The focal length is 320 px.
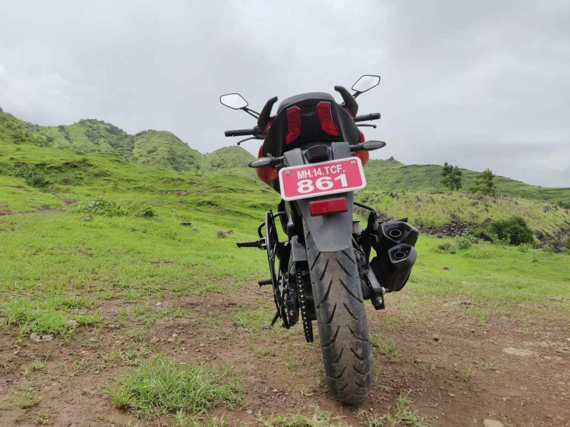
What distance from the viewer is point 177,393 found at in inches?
79.0

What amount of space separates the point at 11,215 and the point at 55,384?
40.0 feet

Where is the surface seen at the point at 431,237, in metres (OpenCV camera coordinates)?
(12.94, 2.16, 28.44)

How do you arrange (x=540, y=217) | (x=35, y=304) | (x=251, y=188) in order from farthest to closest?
(x=251, y=188), (x=540, y=217), (x=35, y=304)

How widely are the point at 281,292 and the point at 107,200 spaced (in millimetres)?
13691

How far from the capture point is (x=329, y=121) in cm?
243

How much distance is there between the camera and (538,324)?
3990mm

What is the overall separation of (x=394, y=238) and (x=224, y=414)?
176 centimetres

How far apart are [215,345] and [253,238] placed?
13.1 metres

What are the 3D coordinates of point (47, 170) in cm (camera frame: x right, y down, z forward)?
(-3034, -550, 4119)

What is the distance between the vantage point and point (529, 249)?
22.5 meters

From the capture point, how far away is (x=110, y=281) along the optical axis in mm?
5008

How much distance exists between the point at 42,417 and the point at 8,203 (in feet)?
55.8

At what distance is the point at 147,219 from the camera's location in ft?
42.7

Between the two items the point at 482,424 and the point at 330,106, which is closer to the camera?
the point at 482,424

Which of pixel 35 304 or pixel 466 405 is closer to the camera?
pixel 466 405

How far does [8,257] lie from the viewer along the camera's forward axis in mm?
5691

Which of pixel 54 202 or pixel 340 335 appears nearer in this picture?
pixel 340 335

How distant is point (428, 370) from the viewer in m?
2.54

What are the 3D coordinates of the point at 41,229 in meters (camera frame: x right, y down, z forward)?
(-6.44, 0.43, 8.50)

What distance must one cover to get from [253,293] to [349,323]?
363cm

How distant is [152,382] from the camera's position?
207 centimetres

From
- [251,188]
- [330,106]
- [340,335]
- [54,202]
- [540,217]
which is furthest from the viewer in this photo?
[251,188]
